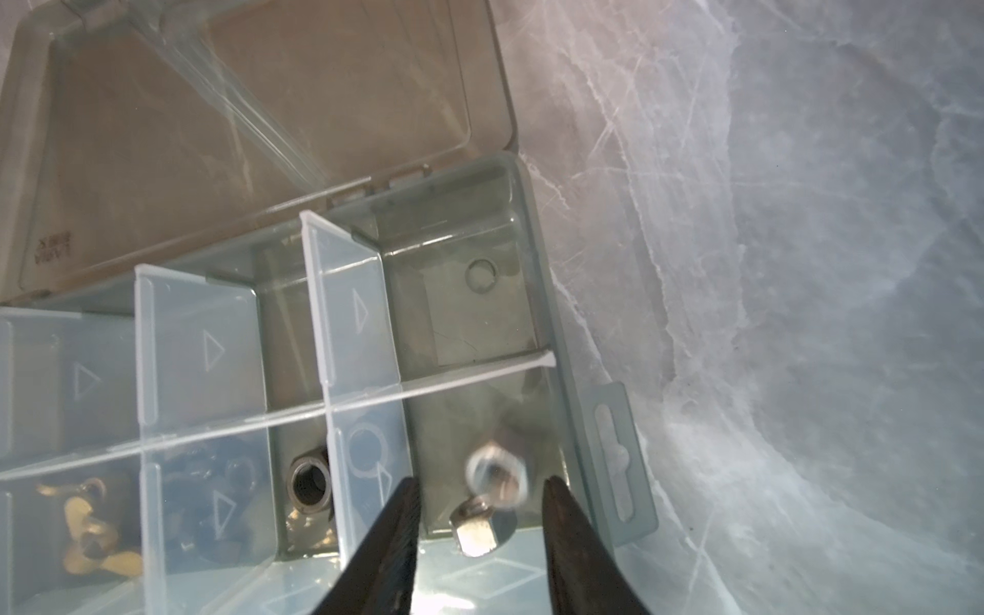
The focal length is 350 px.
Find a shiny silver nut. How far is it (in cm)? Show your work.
Pixel: (483, 526)
Edge pixels: (455, 538), (511, 510)
Span in the image = sqrt((511 - 455)**2 + (538 - 510)**2) = 63 px
Actual span ~ 2.3 cm
Depth = focal length * actual span / span in the image = 350 * 2.3 / 63 = 12.8 cm
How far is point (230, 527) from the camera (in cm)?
14.3
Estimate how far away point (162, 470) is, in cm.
12.3
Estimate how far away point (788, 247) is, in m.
0.139
